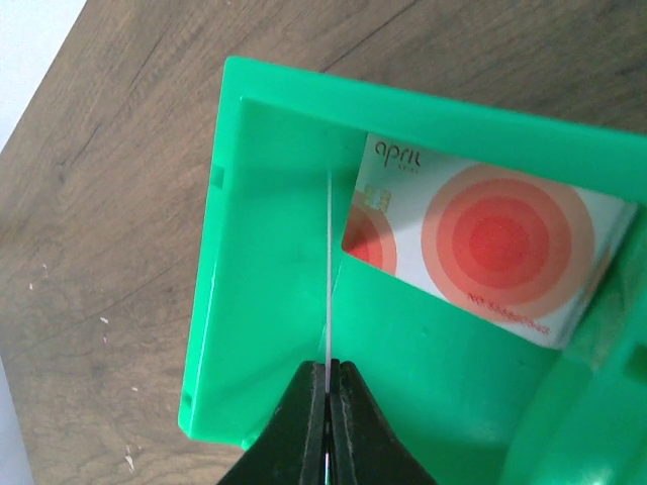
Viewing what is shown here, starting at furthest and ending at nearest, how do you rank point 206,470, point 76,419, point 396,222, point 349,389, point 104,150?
point 76,419 > point 104,150 > point 206,470 > point 396,222 > point 349,389

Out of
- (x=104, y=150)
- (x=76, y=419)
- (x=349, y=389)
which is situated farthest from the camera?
(x=76, y=419)

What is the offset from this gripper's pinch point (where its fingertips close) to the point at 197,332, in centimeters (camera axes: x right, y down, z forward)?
(-4.5, -0.2, 4.4)

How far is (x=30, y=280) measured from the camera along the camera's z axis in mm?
474

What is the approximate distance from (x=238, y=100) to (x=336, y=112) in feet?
0.109

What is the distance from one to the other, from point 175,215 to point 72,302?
8.69 inches

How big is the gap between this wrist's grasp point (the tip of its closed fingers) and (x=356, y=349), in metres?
0.100

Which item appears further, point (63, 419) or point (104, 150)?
point (63, 419)

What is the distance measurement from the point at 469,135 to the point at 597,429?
2.47 inches

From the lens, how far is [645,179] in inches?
2.65

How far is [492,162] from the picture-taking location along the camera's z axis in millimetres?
79

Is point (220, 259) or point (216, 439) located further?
point (216, 439)

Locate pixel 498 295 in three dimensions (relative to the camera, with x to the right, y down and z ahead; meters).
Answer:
(0.060, 0.018, 0.133)

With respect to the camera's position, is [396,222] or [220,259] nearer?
[220,259]

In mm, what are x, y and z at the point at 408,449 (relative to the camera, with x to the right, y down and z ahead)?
(39, 92, 175)

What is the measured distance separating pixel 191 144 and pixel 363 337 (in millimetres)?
164

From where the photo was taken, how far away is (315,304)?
185 mm

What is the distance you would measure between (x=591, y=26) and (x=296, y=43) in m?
0.124

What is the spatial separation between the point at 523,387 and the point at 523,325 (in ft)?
0.111

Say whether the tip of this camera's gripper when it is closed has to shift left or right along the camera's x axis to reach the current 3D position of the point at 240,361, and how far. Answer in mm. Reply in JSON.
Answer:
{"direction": "left", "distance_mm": 34}

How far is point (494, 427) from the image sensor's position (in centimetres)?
15.7

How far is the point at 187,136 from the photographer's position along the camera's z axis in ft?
0.835

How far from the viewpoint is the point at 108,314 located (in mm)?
359

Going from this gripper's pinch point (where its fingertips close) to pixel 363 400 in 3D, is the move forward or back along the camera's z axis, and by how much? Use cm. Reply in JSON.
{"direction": "back", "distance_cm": 2.4}

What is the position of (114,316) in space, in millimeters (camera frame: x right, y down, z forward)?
(-186, 67, 353)

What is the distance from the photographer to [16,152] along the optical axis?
0.442m

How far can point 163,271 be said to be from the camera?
0.965 feet
